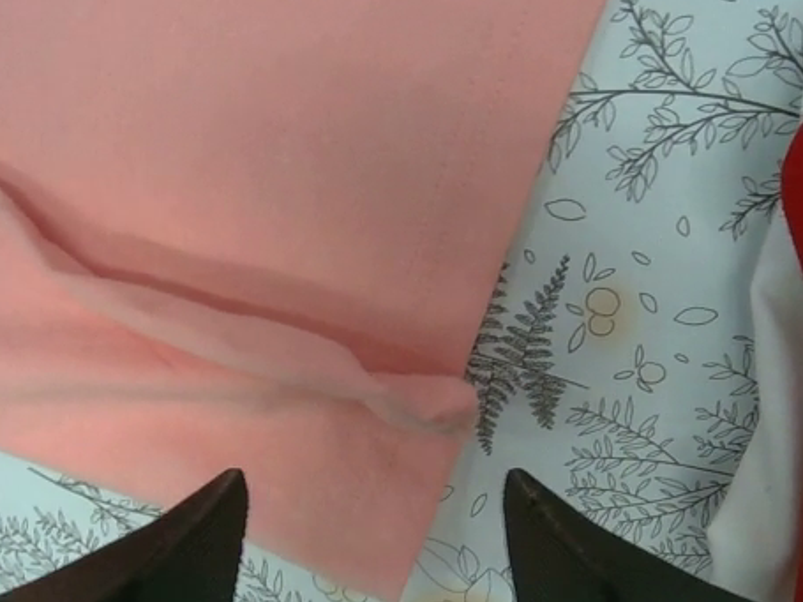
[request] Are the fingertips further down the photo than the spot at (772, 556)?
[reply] No.
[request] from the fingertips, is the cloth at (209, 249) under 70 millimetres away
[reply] No.
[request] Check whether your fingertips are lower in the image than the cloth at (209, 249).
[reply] Yes.
